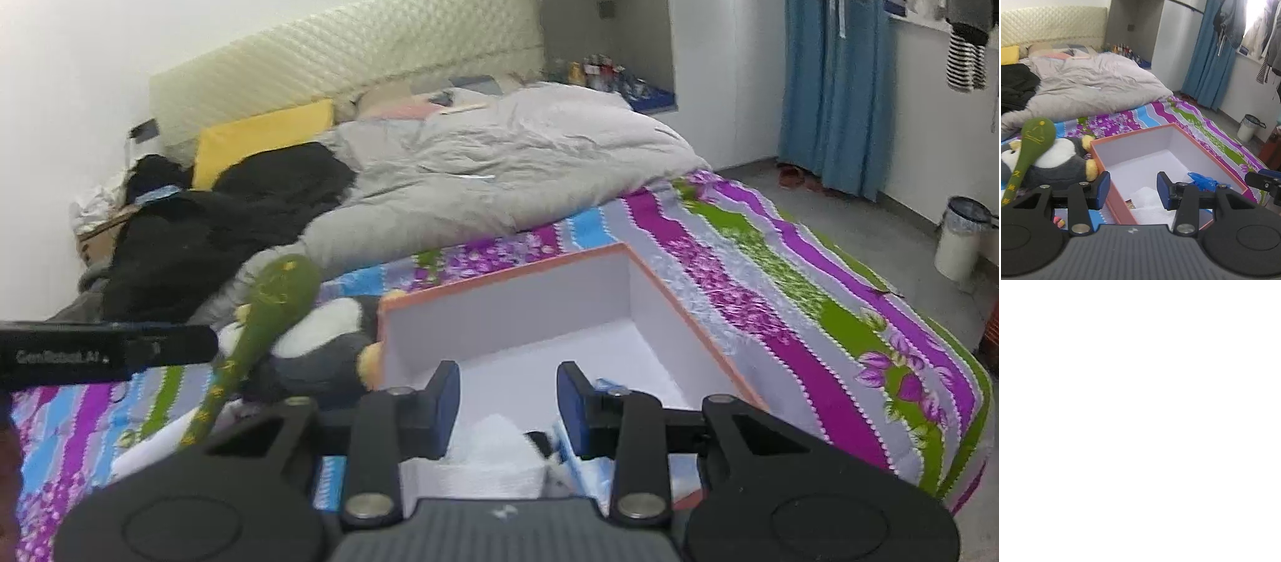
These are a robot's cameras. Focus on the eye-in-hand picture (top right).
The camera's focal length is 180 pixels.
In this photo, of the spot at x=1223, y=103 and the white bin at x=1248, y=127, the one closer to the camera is the white bin at x=1248, y=127.
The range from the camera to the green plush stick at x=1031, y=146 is 39 centimetres.
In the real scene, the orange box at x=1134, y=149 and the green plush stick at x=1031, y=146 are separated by 32 centimetres, point to point.
